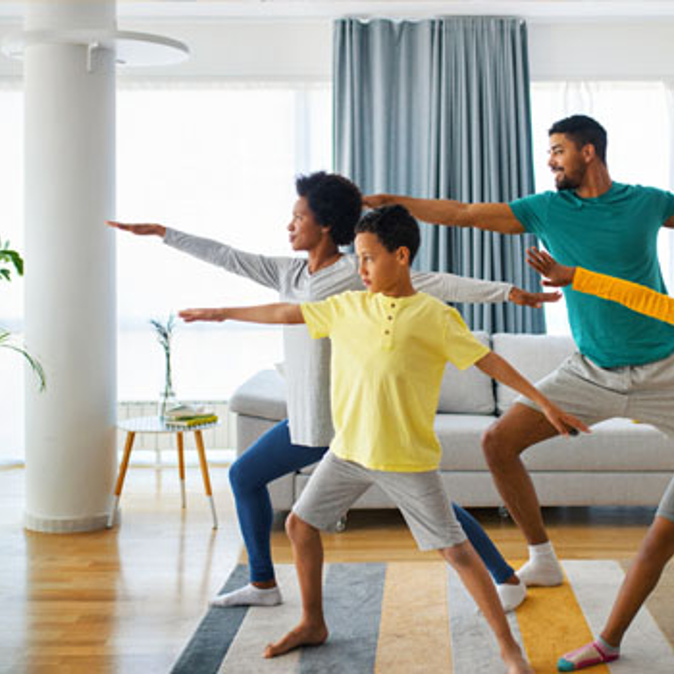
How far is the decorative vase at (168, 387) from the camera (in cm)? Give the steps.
Edge pixels: (171, 353), (162, 420)
Real size: about 29.7 cm
Size in the image = sqrt((171 - 162)^2 + (420 - 353)^2) = 68 px
Focal length: about 1000 px
Distance from the camera = focal length * real size / size in the image = 1000 * 29.7 / 68 = 436.8 cm
